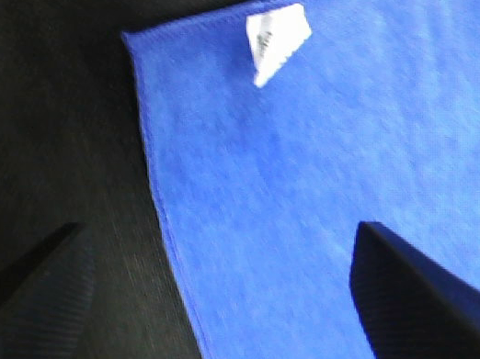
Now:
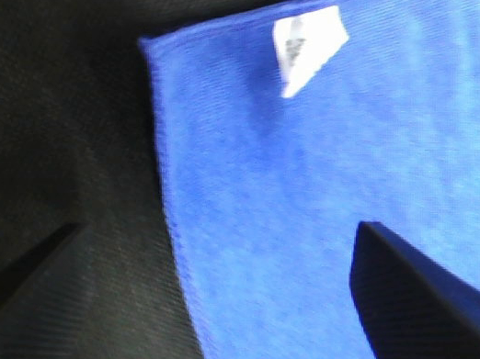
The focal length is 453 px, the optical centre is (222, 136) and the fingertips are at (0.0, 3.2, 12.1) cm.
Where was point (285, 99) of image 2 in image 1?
[259, 88]
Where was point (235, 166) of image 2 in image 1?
[215, 149]
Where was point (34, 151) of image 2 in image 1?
[36, 136]
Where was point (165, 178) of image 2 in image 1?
[152, 160]
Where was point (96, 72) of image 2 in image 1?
[88, 65]
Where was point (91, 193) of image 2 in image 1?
[86, 173]
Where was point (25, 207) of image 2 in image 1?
[28, 186]
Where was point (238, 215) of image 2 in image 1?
[219, 193]
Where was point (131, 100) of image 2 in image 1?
[120, 90]
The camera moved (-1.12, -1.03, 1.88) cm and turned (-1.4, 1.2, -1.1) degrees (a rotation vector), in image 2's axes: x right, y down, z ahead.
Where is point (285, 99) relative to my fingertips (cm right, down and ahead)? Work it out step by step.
Match in image 1: (259, 88)
Lens distortion: small
Corrected for the turn = (259, 88) rotated by (1.4, -1.2, 1.1) degrees = (251, 77)
Disparity in x = 251 - 285 = -34 px
Pixels from centre = 251 - 222 = 29 px
Depth = (focal length * move right - pixels from centre * move ahead) / disparity = (453 * (-1.12) - 29 * 1.88) / (-34) = (-507.36 - 54.52) / (-34) = -561.88 / (-34) = 16.5 cm
Right of the camera = (x - centre x) * depth / focal length = (285 - 222) * 16.5 / 453 = 2.3 cm
Down from the camera = (y - centre y) * depth / focal length = (99 - 136) * 16.5 / 453 = -1.3 cm
Offset = (right, down, depth) - fingertips = (2.3, -1.3, 16.5) - (0.0, 3.2, 12.1) = (2.3, -4.5, 4.4) cm
Would the fingertips close on that exact spot? no
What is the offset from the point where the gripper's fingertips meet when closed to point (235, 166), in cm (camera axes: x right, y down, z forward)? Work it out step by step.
Match in image 1: (215, 149)
Lens distortion: small
Corrected for the turn = (215, 149) rotated by (1.4, -1.2, 1.1) degrees = (205, 138)
Disparity in x = 205 - 235 = -30 px
Pixels from centre = 205 - 222 = -17 px
Depth = (focal length * move right - pixels from centre * move ahead) / disparity = (453 * (-1.12) - (-17) * 1.88) / (-30) = (-507.36 - (-31.96)) / (-30) = -475.4 / (-30) = 15.8 cm
Right of the camera = (x - centre x) * depth / focal length = (235 - 222) * 15.8 / 453 = 0.5 cm
Down from the camera = (y - centre y) * depth / focal length = (166 - 136) * 15.8 / 453 = 1.0 cm
Offset = (right, down, depth) - fingertips = (0.5, 1.0, 15.8) - (0.0, 3.2, 12.1) = (0.5, -2.2, 3.7) cm
Would the fingertips close on that exact spot? no
